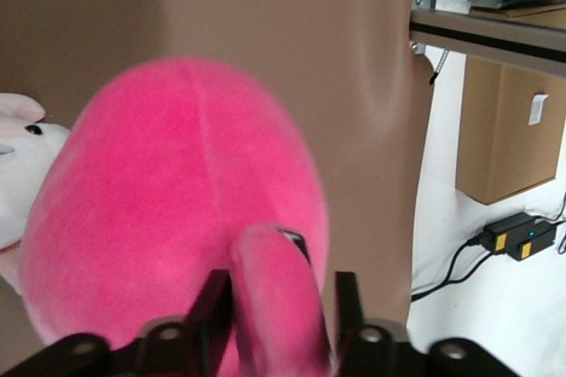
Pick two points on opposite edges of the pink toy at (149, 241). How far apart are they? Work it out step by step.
Real span ≈ 12.5 cm
Opposite edges: (24, 241), (327, 241)
Span in pixels = 327 - 24 = 303 px
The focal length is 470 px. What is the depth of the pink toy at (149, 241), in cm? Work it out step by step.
Distance from the camera = focal length * real span / span in pixels = 470 * 12.5 / 303 = 19.4 cm
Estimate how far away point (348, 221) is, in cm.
67.7
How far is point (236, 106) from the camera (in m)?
0.207
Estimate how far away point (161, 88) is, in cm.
20.6
